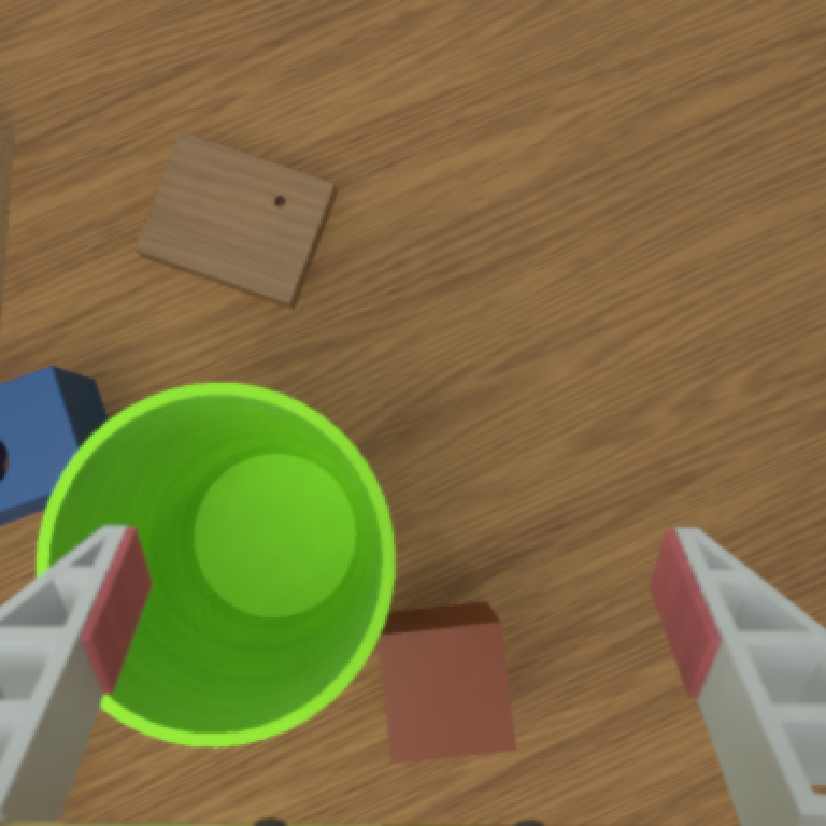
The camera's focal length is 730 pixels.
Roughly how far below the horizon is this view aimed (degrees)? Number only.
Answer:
85
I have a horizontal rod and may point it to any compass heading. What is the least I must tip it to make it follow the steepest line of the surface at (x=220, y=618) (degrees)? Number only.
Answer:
76
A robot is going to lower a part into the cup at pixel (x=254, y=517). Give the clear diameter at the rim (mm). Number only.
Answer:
88
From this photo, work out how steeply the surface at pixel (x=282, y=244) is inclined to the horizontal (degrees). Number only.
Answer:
0
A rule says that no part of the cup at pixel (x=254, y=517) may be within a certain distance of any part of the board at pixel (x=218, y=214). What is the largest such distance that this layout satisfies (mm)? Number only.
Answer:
53
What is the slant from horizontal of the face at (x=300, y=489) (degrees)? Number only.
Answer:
0
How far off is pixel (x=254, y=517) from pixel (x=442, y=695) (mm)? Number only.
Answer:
97
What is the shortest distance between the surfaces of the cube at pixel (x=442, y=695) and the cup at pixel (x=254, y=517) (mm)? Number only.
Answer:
8
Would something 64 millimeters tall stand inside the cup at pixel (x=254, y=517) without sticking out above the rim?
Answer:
Yes.
